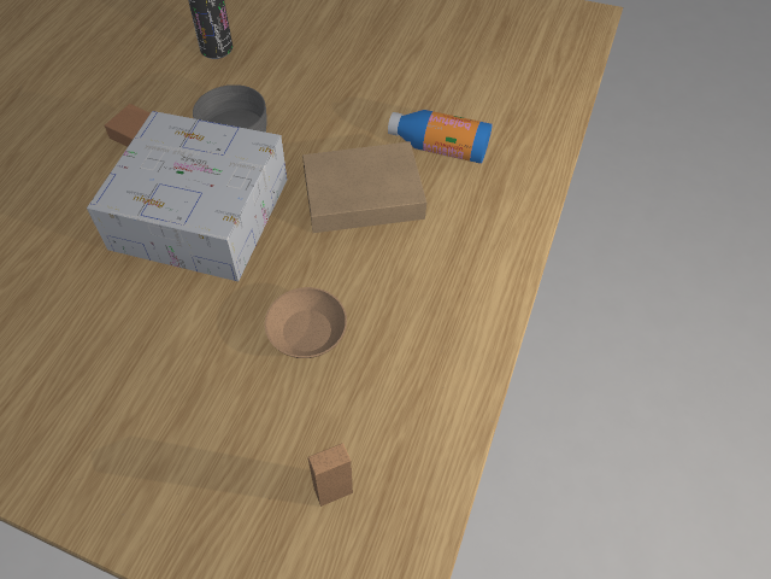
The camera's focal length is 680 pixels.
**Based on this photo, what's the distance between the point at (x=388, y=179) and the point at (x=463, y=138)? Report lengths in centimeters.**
11.5

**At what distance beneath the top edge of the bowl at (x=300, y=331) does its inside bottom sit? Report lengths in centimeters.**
2.0

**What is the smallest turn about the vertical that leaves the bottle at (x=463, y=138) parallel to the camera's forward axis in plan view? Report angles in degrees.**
74

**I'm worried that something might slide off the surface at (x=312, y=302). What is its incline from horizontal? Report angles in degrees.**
43

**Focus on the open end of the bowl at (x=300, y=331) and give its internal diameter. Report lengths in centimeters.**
8.9

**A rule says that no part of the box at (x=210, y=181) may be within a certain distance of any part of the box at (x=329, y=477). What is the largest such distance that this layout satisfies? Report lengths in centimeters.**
27.4

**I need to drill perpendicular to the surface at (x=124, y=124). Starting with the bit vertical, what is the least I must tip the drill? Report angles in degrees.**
0

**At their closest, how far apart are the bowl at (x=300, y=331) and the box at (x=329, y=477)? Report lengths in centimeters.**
12.8

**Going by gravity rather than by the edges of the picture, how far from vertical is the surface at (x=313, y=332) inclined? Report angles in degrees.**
90

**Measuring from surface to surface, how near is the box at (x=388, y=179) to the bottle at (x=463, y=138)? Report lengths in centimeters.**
0.7

